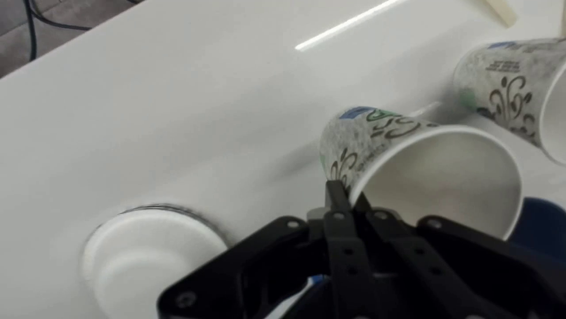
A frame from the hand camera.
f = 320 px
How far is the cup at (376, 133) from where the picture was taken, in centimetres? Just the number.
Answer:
16.5
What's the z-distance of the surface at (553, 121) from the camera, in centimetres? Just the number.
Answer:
23.1
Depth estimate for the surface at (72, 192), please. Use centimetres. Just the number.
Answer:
30.1
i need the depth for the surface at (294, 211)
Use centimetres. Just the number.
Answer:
34.0
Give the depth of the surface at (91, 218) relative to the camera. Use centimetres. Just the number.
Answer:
31.4
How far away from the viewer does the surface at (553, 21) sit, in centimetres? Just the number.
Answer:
29.3
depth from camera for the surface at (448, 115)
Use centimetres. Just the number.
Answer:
31.9
